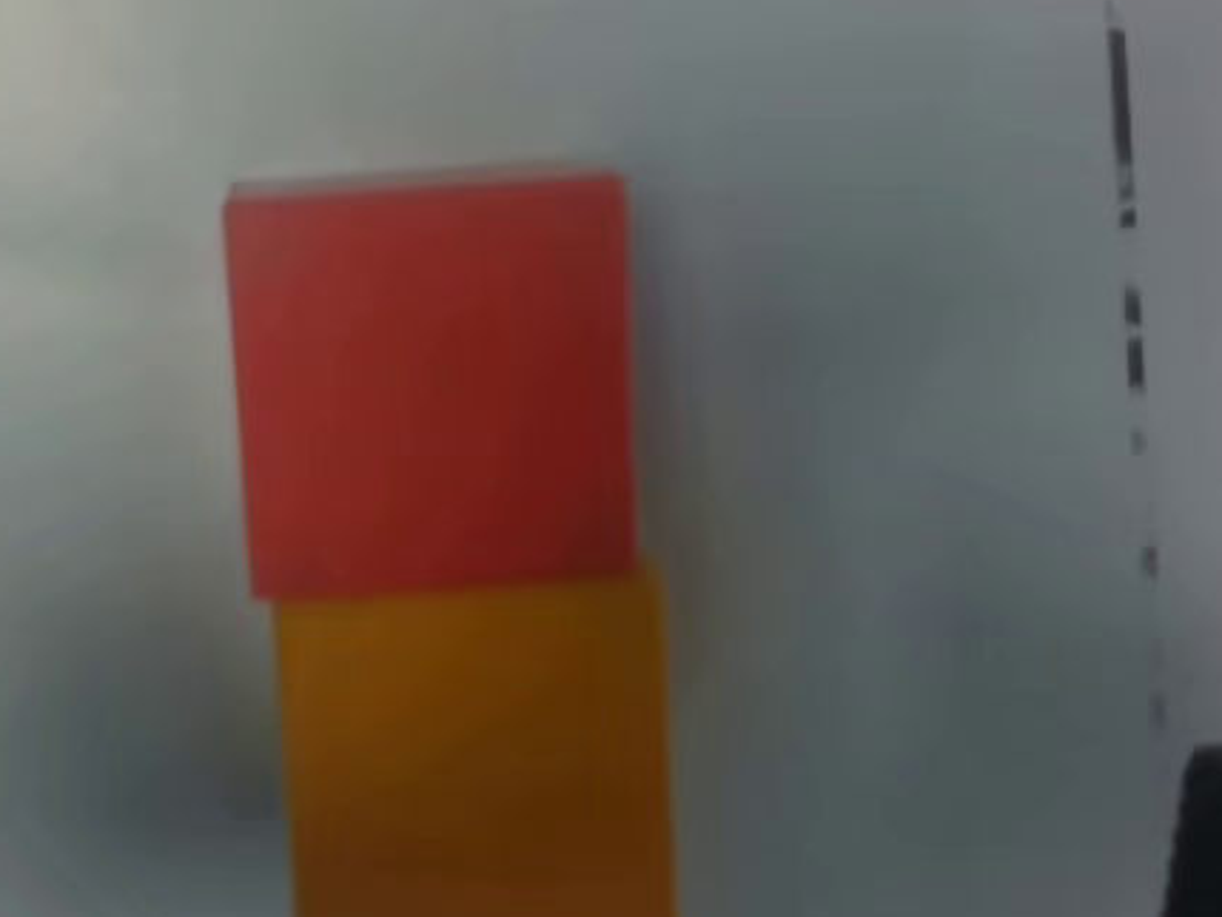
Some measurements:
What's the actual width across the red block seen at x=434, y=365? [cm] 4.0 cm.
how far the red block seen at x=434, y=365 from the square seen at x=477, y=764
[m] 0.040 m.
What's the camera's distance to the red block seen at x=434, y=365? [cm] 17.3 cm.
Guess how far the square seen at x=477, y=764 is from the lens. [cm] 17.3 cm.
